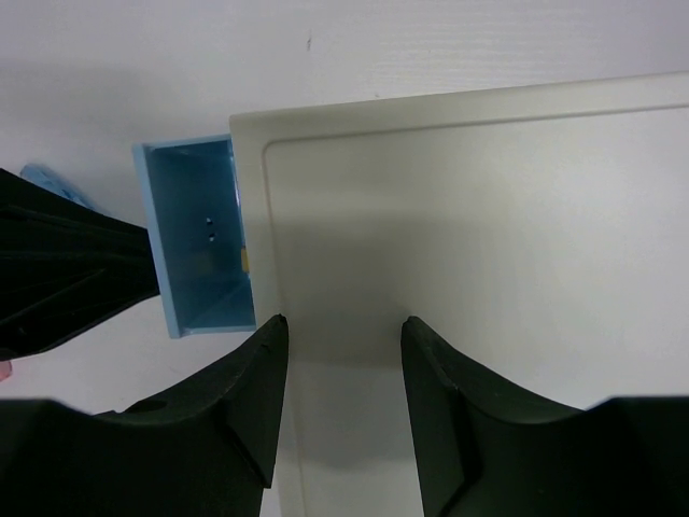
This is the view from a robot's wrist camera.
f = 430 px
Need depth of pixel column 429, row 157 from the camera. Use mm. About 136 mm
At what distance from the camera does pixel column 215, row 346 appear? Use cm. About 33.8 cm
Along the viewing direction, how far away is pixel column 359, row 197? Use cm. About 14.1 cm
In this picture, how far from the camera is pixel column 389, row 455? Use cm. About 16.0 cm
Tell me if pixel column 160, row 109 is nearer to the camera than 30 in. Yes
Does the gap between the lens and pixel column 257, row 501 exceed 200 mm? No
